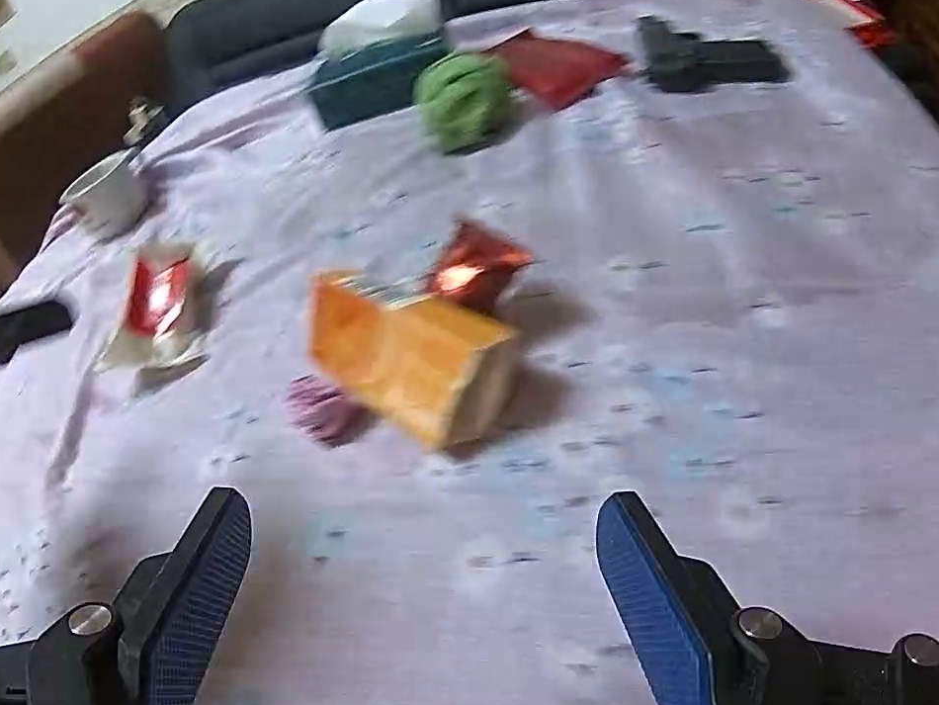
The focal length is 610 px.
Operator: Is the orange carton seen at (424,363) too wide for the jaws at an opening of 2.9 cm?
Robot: yep
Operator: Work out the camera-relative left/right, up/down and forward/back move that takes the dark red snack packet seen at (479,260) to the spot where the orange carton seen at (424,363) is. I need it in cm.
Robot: left: 2.5 cm, down: 4.5 cm, back: 2.2 cm
